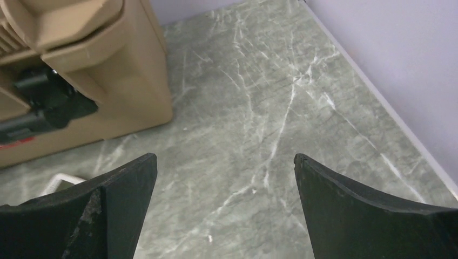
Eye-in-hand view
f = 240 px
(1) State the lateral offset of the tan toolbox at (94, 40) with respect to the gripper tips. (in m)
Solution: 0.109 metres left
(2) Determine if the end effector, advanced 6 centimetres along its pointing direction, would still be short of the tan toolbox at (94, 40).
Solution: yes
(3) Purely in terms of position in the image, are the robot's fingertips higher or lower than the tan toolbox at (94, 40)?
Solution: lower
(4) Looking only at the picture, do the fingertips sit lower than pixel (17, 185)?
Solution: no
